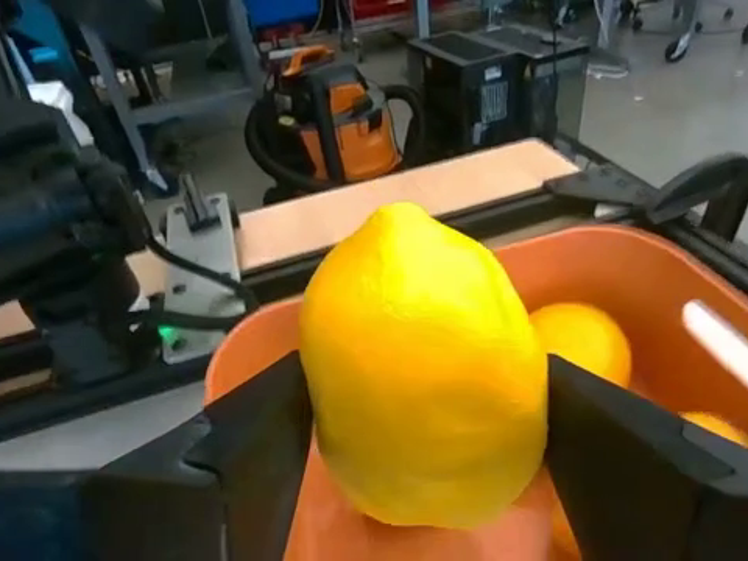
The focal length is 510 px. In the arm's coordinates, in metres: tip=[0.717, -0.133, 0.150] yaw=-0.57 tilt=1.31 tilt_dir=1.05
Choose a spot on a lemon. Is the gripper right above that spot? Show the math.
Lemon: pixel (423, 363)
Where the gripper would land: (428, 369)
Error right in the image ≈ -0.001 m
Error up in the image ≈ -0.016 m
Image right, in the arm's axes = (cos(yaw), sin(yaw)) = (cos(-0.57), sin(-0.57)) = (0.842, -0.540)
Image up, in the arm's axes = (-sin(yaw), cos(yaw)) = (0.540, 0.842)
Move = error right * image right + error up * image up = -0.001 * (0.842, -0.540) + (-0.016) * (0.540, 0.842) = (-0.009, -0.013) m
New position = tip + move = (0.717, -0.133) + (-0.009, -0.013) = (0.708, -0.146) m
Length of the move = sqrt((-0.009)^2 + (-0.013)^2) = 0.016 m
Lined up (within 0.02 m)? 0.016 < 0.02, so yes
